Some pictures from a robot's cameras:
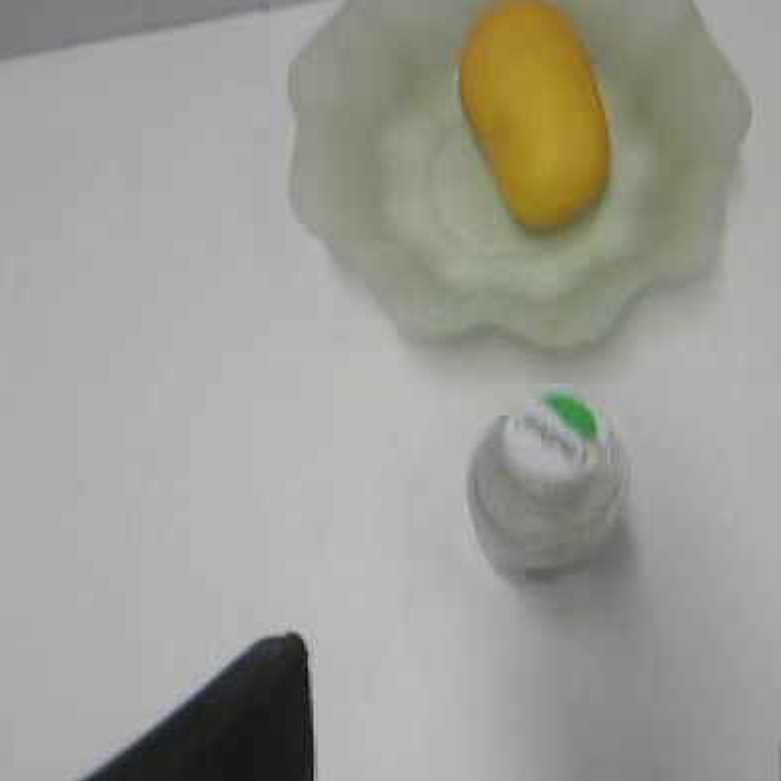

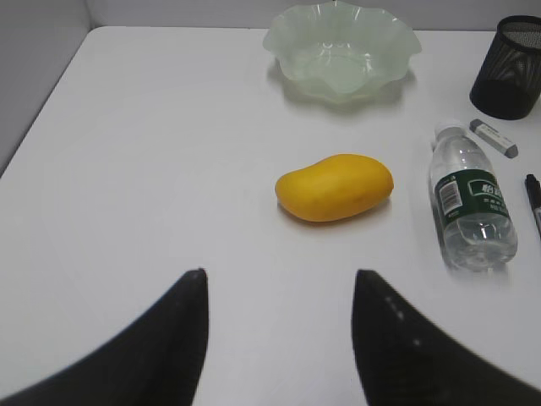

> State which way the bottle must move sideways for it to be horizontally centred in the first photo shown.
left
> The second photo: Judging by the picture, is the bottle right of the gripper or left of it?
right
